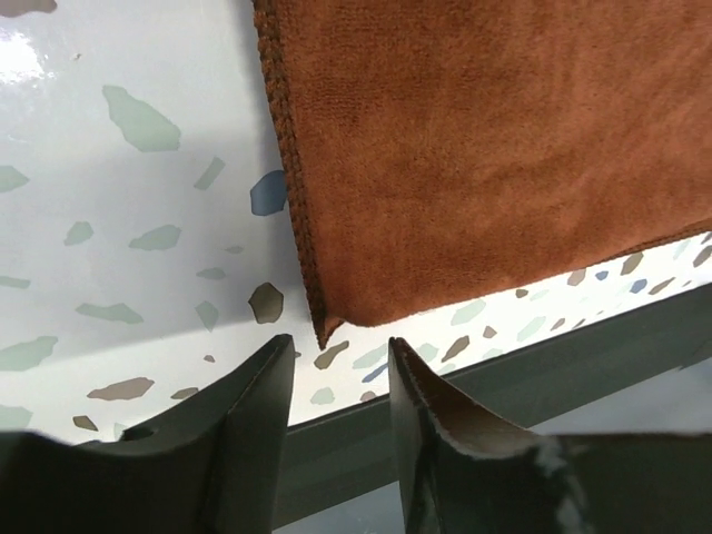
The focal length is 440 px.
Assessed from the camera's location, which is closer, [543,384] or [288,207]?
[288,207]

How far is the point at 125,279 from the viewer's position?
128mm

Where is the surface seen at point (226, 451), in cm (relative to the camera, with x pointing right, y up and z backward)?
(-2.2, -3.0, -7.1)

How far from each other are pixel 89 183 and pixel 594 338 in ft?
0.961

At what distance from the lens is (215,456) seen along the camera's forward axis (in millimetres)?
66

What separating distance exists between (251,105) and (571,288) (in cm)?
19.4

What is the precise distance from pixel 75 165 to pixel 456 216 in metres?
0.113

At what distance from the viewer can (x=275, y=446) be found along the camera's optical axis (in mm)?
112

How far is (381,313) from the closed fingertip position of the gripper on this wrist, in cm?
2.4

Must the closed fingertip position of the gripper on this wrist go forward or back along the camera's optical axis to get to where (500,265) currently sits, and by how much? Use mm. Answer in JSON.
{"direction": "forward", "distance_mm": 25}

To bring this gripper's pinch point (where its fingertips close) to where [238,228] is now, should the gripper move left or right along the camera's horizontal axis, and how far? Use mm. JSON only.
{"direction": "left", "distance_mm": 29}

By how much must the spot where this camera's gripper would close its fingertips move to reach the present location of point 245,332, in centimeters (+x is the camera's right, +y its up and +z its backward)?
(-3.6, 0.2, -1.3)

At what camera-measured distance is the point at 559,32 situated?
4.74 inches

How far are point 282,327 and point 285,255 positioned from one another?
0.036m

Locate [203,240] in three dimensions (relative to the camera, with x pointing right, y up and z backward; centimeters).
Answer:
(-4.8, 0.9, -12.9)

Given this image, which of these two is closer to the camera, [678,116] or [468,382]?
[678,116]

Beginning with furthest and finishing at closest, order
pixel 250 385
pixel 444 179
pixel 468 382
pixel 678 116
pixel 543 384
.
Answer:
1. pixel 543 384
2. pixel 468 382
3. pixel 678 116
4. pixel 444 179
5. pixel 250 385

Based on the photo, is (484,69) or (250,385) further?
(484,69)

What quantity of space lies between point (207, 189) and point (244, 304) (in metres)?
0.047

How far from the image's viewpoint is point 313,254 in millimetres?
143

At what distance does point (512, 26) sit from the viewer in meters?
0.113

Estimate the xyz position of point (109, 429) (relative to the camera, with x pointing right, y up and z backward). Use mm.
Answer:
(-99, -62, -168)

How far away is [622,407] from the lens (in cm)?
40.7

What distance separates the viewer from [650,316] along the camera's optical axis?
0.981ft

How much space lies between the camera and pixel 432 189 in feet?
0.462

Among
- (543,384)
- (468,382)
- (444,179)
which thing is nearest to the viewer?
(444,179)

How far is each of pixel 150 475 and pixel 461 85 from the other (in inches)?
4.53
